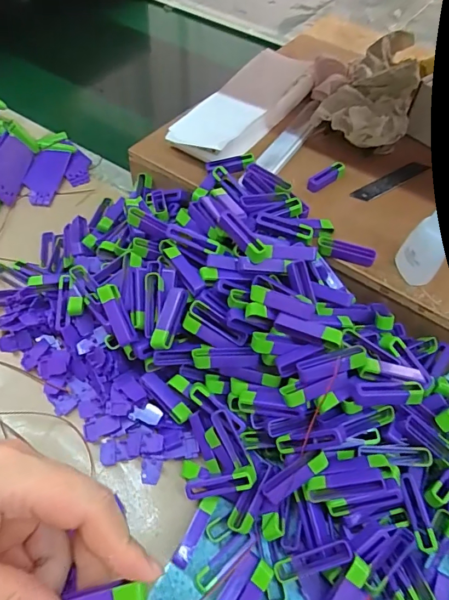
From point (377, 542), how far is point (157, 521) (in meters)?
0.140

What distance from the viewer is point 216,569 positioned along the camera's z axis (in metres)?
0.259

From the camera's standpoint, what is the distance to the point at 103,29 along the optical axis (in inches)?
29.27

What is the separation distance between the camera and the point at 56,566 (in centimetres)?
19.2

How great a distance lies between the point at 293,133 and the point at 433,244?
19.6 cm

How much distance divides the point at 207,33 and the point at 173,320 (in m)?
0.651

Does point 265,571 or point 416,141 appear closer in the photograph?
point 265,571

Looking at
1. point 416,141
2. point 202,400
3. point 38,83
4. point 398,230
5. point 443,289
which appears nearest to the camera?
point 202,400

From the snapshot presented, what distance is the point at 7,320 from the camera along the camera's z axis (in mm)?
341

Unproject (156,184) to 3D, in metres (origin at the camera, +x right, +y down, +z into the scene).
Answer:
(-0.066, -0.113, 0.411)

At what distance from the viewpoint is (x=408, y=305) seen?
1.077 feet

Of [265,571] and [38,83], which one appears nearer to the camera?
[265,571]

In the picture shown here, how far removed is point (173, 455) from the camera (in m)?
0.299

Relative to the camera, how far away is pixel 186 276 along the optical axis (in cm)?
31.4

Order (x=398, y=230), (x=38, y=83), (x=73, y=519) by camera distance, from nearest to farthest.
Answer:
(x=73, y=519)
(x=398, y=230)
(x=38, y=83)

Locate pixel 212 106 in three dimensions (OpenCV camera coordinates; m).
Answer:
(-0.012, -0.195, 0.424)

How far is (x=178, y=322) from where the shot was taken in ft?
0.992

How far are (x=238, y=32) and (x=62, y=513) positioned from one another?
793mm

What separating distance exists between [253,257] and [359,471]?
0.156 m

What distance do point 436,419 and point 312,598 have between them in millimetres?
136

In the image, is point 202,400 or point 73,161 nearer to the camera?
point 202,400

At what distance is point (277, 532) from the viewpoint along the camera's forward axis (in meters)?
0.260

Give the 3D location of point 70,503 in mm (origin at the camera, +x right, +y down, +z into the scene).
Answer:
(-62, 82, 170)
